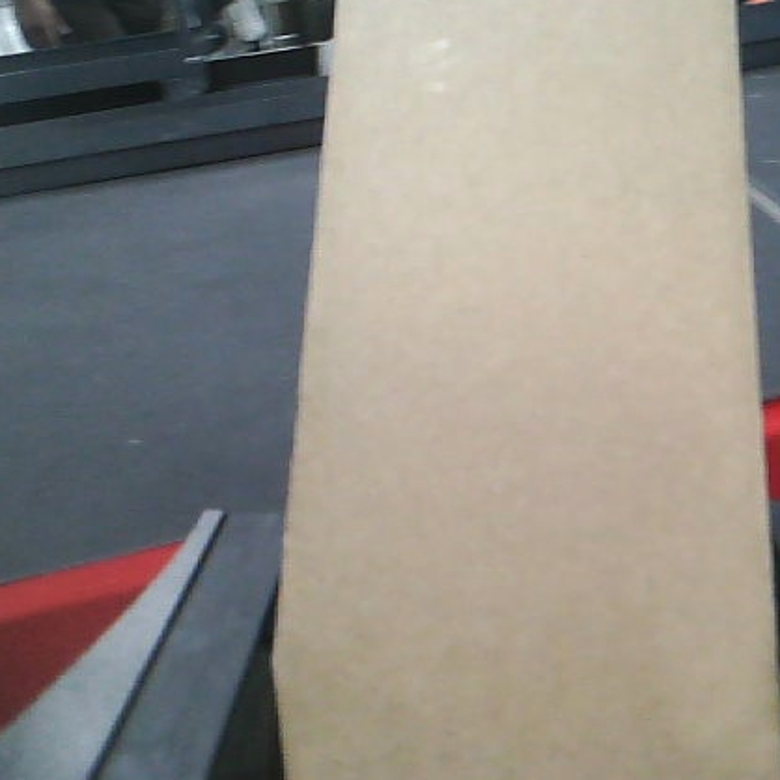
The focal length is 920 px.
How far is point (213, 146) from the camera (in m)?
1.380
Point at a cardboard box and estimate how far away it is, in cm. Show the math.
Location: (527, 366)
Edges: (303, 347), (758, 347)
Span in pixels = 758 - 303 = 455 px
Actual span ≈ 4.4 cm
Depth = focal length × actual span / span in pixels = 920 × 4.4 / 455 = 8.9 cm
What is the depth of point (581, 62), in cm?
9.3
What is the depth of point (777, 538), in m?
0.093
